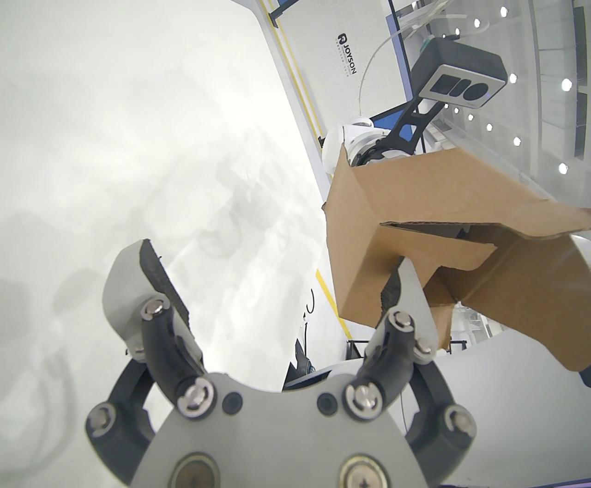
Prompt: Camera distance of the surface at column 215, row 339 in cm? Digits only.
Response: 25.5

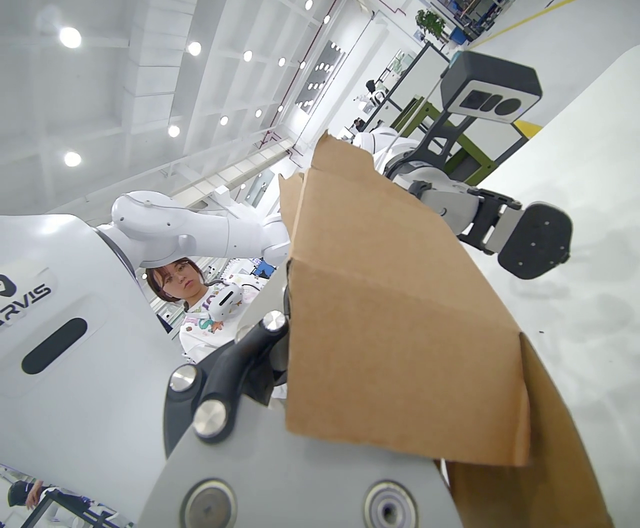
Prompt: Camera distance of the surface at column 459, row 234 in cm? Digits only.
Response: 21.8

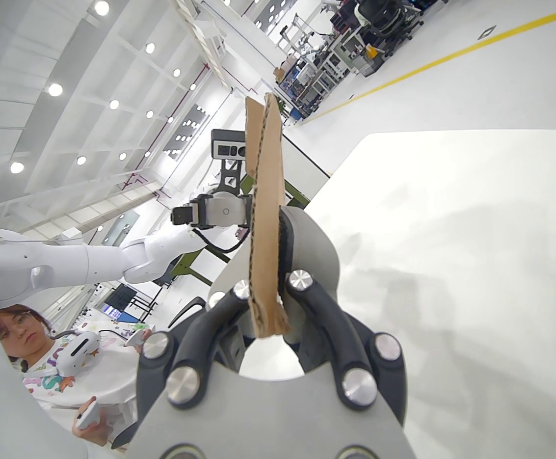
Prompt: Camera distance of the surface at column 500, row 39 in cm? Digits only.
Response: 100.4

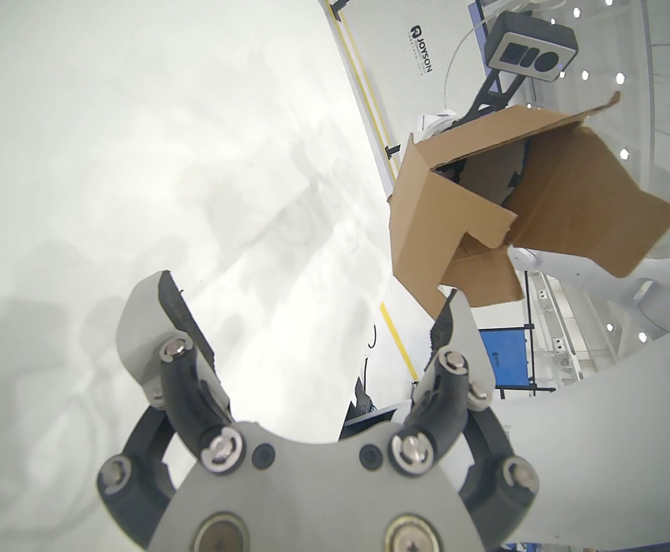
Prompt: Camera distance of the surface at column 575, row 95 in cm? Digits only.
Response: 400.4

